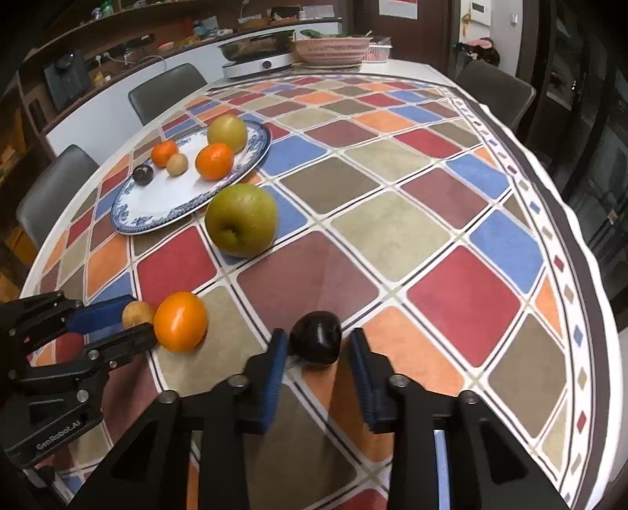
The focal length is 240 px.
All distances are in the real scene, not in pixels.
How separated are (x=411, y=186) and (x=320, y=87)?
36.8 centimetres

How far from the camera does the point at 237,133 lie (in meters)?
0.223

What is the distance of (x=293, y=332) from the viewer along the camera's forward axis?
0.386ft

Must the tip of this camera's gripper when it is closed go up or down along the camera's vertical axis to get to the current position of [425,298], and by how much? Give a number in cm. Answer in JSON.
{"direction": "up", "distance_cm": 1.9}

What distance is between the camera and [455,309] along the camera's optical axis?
0.132 meters

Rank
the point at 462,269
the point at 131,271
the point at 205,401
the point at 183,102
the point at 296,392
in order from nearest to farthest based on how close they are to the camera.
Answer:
the point at 205,401 < the point at 296,392 < the point at 462,269 < the point at 131,271 < the point at 183,102

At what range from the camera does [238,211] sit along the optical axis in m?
0.132

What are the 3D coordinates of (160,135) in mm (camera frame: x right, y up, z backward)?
(-324, 279, -364)

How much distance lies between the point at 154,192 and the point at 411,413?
1.012 ft

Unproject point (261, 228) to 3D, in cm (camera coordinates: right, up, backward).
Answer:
(-3.3, 2.5, -13.8)

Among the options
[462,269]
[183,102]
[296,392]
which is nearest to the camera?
[296,392]

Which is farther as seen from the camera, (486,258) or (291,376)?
(486,258)

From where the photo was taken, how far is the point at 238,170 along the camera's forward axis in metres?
0.208

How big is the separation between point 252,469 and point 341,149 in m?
0.278

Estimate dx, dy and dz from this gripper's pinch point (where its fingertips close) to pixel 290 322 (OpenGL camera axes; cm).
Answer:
(-1.7, 0.7, -0.7)

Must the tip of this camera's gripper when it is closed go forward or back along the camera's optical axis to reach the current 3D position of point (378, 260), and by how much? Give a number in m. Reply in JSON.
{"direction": "forward", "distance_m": 0.026}

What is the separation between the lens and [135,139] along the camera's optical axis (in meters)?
0.402

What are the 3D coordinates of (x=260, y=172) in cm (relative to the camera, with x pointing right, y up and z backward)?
(-5.6, 9.8, -22.2)

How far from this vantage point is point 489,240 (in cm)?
15.7

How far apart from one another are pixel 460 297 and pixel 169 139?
489 millimetres

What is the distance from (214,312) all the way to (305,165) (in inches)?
6.30

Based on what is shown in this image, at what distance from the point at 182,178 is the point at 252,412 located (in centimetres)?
26.5

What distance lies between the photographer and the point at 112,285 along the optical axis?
16.4cm

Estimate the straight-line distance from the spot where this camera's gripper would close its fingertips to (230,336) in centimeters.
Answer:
5.3

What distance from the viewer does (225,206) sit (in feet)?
0.437

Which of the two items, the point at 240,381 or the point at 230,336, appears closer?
the point at 240,381

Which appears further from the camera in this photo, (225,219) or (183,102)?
(183,102)
